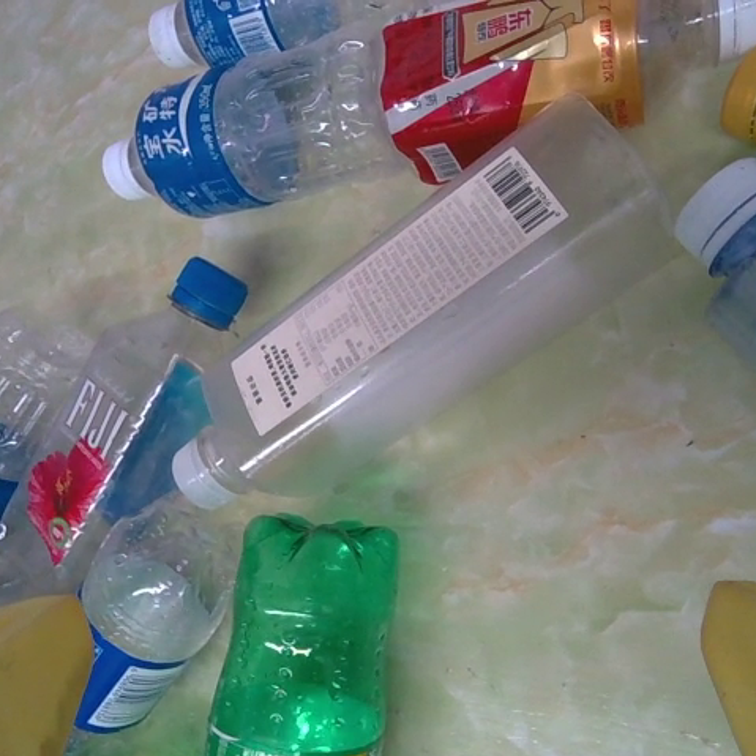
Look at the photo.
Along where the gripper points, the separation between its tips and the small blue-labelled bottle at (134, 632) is 10.0 cm.
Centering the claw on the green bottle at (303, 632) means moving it 2.7 cm left and 8.5 cm down.
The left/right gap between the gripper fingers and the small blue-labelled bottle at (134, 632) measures 9.6 cm left.
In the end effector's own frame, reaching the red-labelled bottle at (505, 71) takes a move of 4.0 cm right, 8.0 cm up and 16.6 cm forward.
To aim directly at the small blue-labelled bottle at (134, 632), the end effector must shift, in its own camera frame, down.
